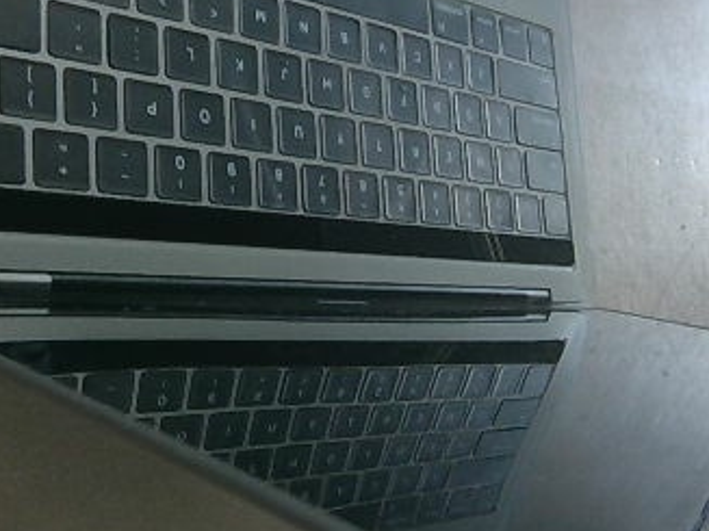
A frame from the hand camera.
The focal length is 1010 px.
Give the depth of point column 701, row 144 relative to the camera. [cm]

Around 55.1 centimetres.

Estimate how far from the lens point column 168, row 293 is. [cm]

Around 29.5 centimetres.

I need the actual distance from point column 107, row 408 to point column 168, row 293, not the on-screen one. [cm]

Around 13.8 centimetres.

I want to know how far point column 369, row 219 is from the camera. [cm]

Around 35.6 centimetres.

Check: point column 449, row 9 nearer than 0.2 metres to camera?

No.

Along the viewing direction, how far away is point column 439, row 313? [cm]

Around 37.2 centimetres.

